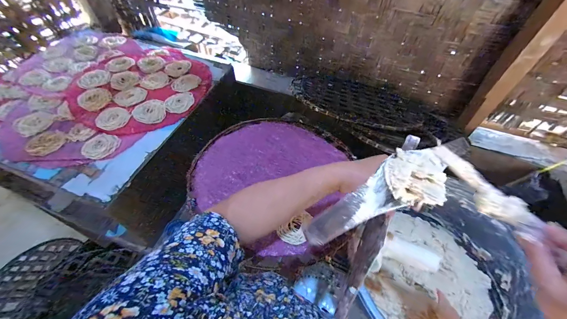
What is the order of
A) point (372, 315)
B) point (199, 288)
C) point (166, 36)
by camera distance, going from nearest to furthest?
point (199, 288) → point (372, 315) → point (166, 36)

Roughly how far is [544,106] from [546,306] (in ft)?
2.49

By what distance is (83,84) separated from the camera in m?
0.67

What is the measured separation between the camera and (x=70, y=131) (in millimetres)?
594

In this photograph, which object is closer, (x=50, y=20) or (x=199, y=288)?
(x=199, y=288)

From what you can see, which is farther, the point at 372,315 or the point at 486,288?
the point at 486,288

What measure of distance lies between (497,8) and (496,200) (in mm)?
563

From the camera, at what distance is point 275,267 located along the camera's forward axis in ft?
1.50

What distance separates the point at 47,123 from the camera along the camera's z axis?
600 mm

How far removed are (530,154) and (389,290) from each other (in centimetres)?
63.6

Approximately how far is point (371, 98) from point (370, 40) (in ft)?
0.65

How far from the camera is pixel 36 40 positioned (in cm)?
93.9

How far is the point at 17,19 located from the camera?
858mm

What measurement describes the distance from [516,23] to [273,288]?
80.0 centimetres

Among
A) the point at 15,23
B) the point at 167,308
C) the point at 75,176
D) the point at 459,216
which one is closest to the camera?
the point at 167,308

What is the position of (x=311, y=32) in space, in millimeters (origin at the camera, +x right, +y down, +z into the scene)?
(94, -424, 837)

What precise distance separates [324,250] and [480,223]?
45.5 cm

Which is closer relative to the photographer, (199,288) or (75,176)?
(199,288)

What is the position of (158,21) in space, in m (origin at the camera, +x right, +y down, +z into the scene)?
(-0.553, -0.607, 1.105)

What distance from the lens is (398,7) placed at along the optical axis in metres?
0.67

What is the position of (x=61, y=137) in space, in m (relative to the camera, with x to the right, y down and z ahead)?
(-0.516, -0.052, 0.583)

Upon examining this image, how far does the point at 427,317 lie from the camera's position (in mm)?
512

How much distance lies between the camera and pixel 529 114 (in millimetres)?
774
